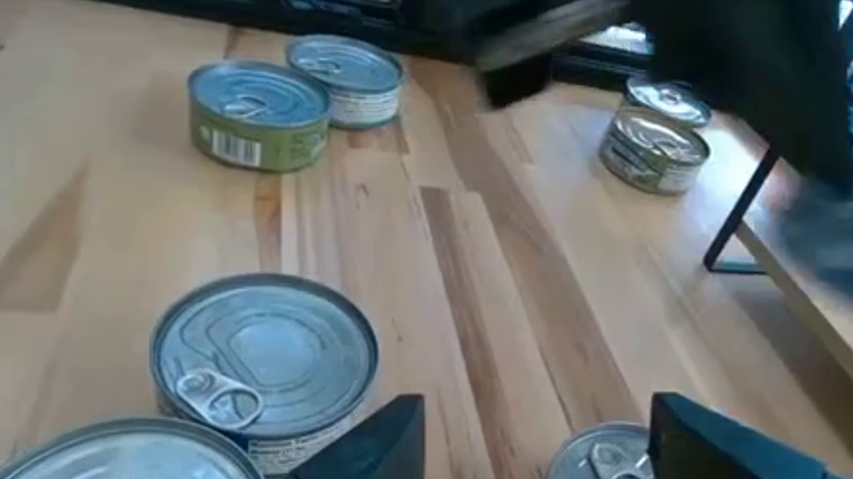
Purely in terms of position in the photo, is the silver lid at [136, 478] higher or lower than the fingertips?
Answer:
The silver lid at [136, 478] is lower in the photo.
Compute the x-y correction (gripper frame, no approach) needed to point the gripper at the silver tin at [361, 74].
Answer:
10.2 cm left and 5.6 cm up in the gripper's own frame.
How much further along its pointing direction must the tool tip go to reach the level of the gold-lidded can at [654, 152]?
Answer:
Roughly 41.2 cm ahead of the tips.
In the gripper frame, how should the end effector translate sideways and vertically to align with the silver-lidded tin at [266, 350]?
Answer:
To line the gripper up with the silver-lidded tin at [266, 350] in its own frame, it should move 9.9 cm left and 4.6 cm down.
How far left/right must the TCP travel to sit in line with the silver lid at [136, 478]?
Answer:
Should be 12.2 cm left.
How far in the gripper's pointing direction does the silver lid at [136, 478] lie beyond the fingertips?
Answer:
That'd be 7.2 cm.
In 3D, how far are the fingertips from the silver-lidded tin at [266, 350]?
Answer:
I'd put it at 17.1 cm.
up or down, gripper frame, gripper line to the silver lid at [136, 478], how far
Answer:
Move 6.4 cm down.
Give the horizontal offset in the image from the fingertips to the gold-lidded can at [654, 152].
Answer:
My estimate is 11.9 cm right.
